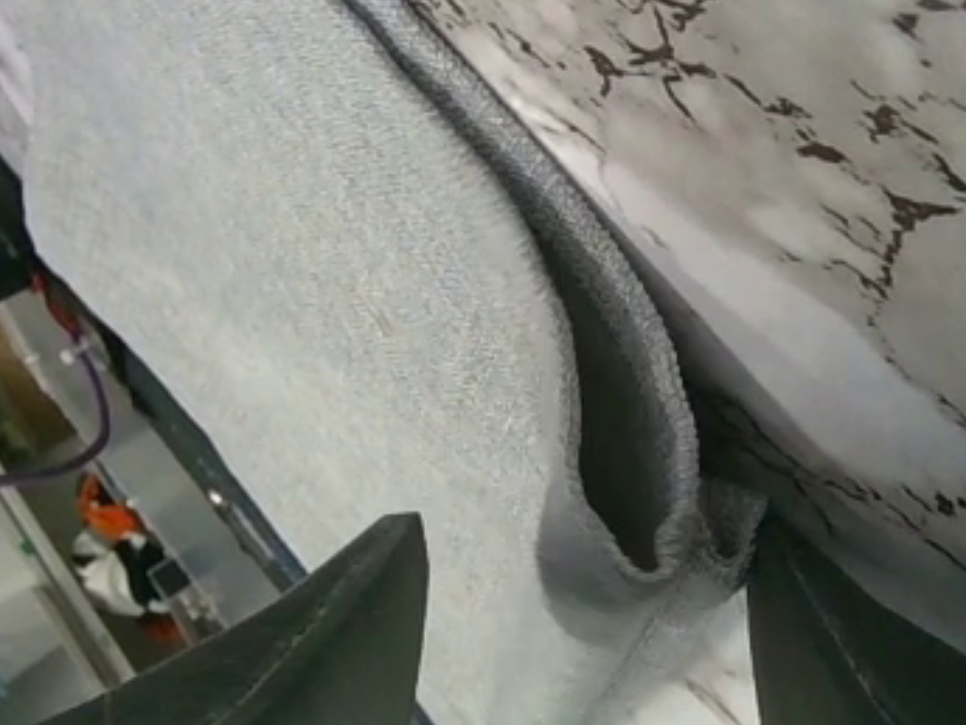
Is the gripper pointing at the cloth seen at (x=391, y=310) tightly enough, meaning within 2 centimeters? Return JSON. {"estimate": false}
